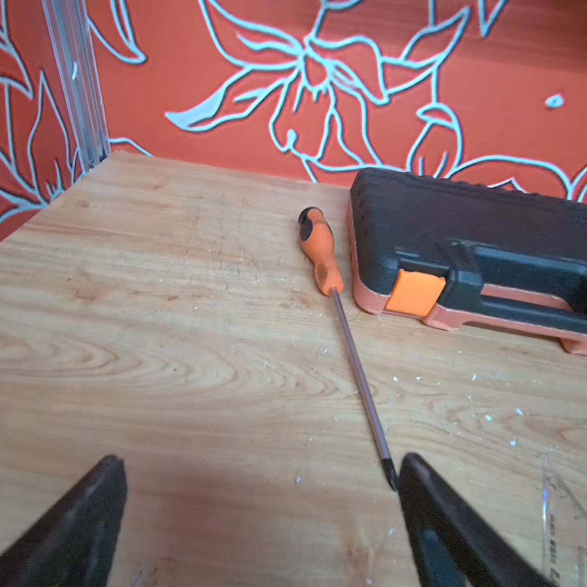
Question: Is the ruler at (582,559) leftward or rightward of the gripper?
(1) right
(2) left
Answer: 1

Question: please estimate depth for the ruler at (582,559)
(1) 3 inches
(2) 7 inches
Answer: 2

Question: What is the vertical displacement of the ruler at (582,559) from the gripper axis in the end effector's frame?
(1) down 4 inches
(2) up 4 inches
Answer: 1

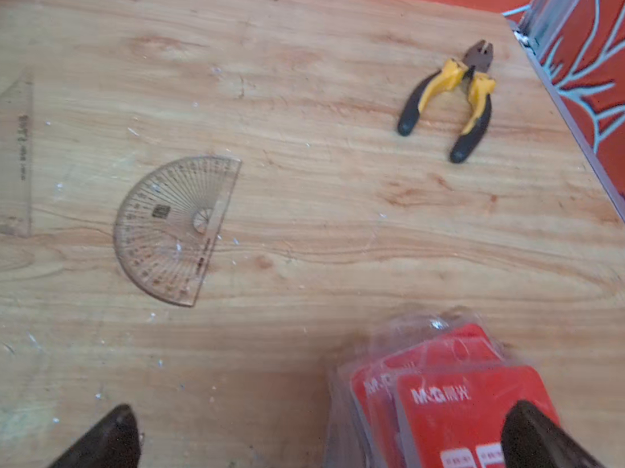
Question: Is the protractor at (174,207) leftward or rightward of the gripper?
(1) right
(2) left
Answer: 2

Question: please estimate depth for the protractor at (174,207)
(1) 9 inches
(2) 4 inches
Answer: 1

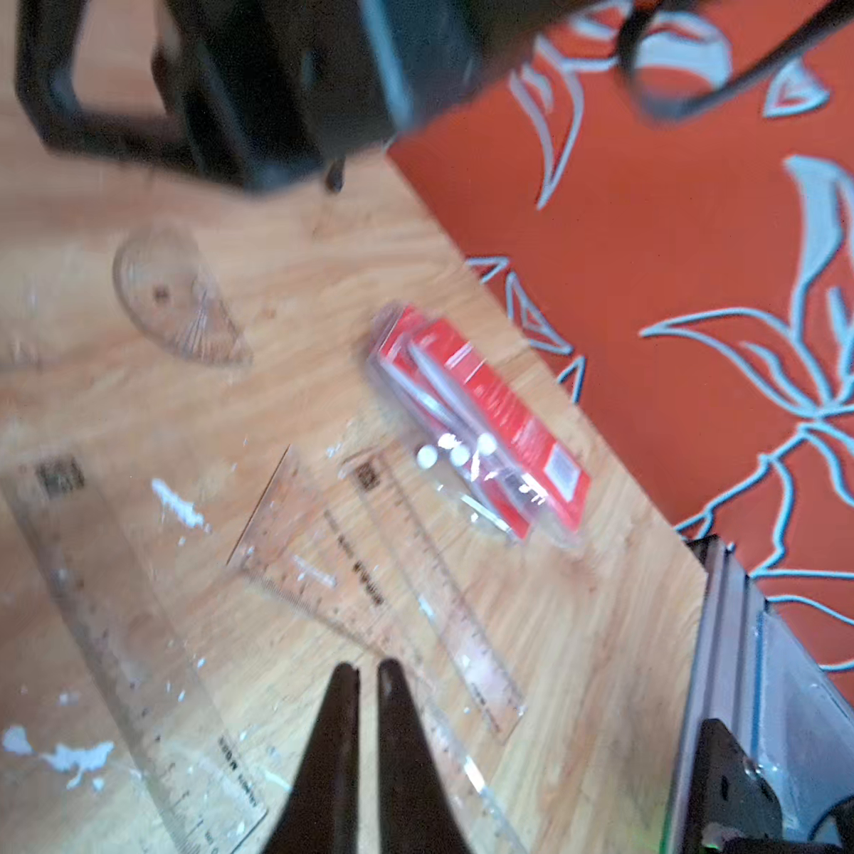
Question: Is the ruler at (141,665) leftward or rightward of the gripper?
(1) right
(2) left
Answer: 2

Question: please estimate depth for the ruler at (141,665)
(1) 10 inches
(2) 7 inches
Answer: 2

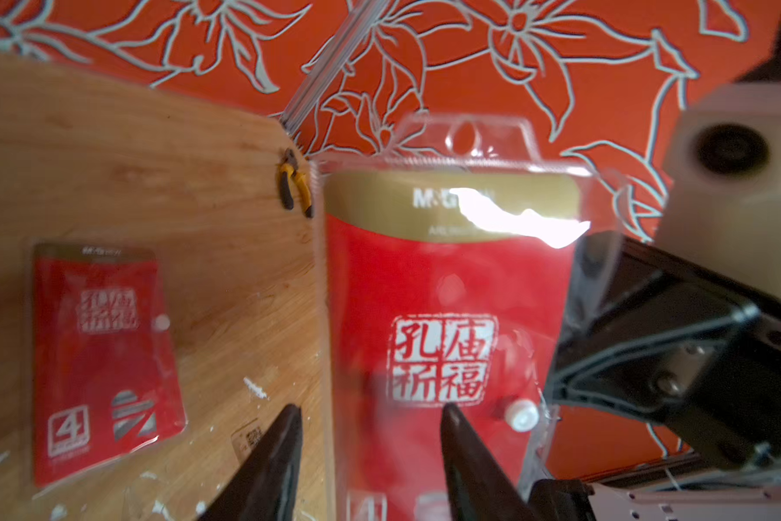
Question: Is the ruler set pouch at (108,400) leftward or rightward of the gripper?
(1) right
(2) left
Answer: 2

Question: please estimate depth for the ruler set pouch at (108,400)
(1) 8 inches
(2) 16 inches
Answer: 1

